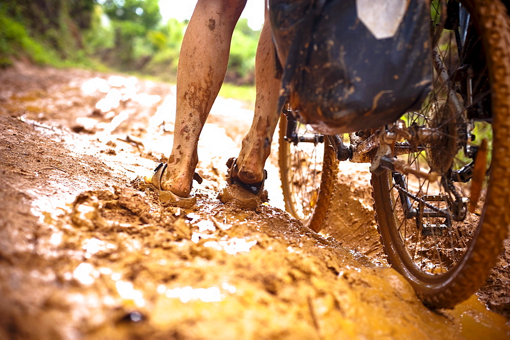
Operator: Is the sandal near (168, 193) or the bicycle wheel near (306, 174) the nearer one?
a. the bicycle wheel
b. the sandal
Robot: b.
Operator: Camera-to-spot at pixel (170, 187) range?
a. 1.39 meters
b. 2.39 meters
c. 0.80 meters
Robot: c.
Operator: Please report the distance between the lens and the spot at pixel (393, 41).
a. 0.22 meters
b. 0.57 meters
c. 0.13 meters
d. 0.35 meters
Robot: b.
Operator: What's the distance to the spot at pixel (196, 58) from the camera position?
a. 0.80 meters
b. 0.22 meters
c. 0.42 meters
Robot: a.
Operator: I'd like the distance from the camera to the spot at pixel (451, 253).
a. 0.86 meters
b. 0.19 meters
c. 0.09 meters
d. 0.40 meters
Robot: a.
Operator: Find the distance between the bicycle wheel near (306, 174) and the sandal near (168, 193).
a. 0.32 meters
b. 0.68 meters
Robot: b.
